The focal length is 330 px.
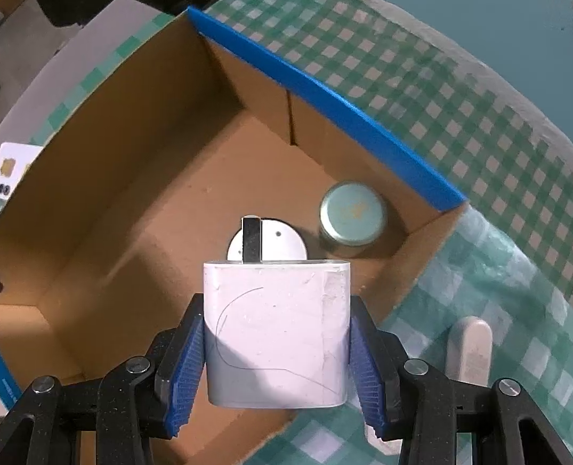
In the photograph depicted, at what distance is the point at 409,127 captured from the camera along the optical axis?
0.619 meters

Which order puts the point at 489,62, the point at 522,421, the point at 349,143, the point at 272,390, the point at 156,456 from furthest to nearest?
1. the point at 489,62
2. the point at 156,456
3. the point at 349,143
4. the point at 272,390
5. the point at 522,421

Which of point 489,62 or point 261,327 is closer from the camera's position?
point 261,327

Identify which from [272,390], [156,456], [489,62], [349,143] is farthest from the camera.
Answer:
[489,62]

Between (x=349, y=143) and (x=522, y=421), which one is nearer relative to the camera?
(x=522, y=421)

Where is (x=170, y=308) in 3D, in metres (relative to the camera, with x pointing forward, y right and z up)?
(0.260, -0.097, -0.065)

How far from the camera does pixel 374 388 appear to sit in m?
0.071

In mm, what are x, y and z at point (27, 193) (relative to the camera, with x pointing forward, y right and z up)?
(184, -188, 27)

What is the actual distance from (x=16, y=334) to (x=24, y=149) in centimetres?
22.9

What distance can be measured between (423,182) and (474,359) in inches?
6.04

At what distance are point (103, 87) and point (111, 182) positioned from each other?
3.95 inches

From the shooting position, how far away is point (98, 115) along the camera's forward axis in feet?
0.651

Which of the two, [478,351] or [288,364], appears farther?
[478,351]

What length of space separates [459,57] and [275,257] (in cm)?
71.7

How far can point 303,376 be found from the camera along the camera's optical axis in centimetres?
9.2

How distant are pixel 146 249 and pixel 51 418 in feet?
0.771

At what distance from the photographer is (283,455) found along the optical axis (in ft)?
0.761

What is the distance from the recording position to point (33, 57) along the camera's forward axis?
1.171 m

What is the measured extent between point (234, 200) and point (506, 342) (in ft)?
0.911

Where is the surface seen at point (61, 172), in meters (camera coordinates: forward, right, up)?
(0.202, -0.169, 0.044)

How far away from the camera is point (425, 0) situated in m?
0.564

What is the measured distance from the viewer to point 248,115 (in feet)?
0.942

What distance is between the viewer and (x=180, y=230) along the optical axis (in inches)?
10.70
